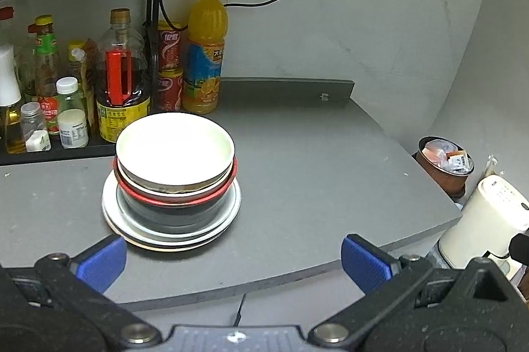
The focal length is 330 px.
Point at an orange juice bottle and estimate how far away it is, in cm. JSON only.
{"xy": [207, 16], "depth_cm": 60.0}
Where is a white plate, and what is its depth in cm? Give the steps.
Location: (166, 149)
Edges: (116, 155), (234, 148)
Apparent span = sqrt((234 - 116)**2 + (155 - 148)**2) = 118 px
Physical span ~ 15.1 cm
Depth = focal length * physical span / apparent span = 330 * 15.1 / 118 = 42.2 cm
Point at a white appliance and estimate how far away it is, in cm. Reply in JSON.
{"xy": [497, 211], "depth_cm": 61.2}
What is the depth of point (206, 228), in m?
0.42
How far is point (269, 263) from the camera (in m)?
0.45
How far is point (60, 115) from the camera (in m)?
0.53
